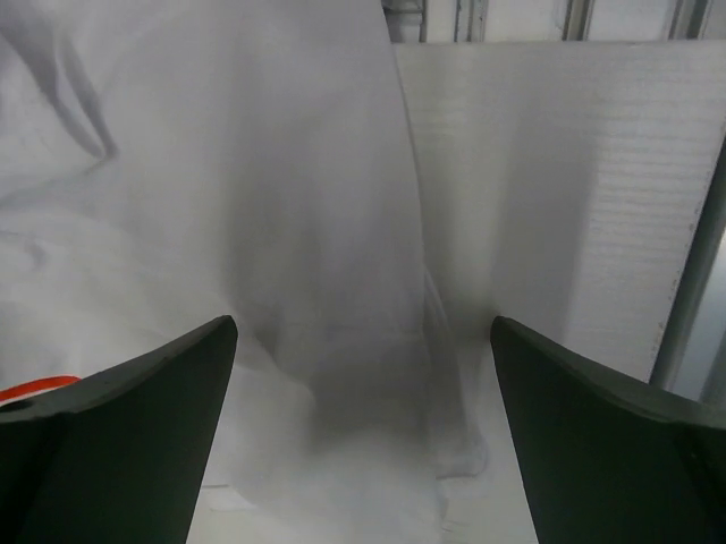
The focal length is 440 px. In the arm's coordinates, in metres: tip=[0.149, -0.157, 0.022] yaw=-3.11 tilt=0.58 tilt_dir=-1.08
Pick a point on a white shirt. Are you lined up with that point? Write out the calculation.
White shirt: pixel (227, 227)
Where the gripper would land: (368, 317)
Gap right in the image ≈ -0.048 m
Gap up in the image ≈ 0.032 m
Image right, in the arm's axes = (cos(yaw), sin(yaw)) = (cos(-3.11), sin(-3.11)) = (-1.000, -0.032)
Image up, in the arm's axes = (-sin(yaw), cos(yaw)) = (0.032, -1.000)
Move = gap right * image right + gap up * image up = -0.048 * (-1.000, -0.032) + 0.032 * (0.032, -1.000) = (0.049, -0.030) m
Target = tip + move = (0.149, -0.157) + (0.049, -0.030) = (0.198, -0.187) m
Length of the move = sqrt(0.049^2 + (-0.030)^2) = 0.057 m
Lined up (within 0.02 m)? 0.057 >= 0.02, so no
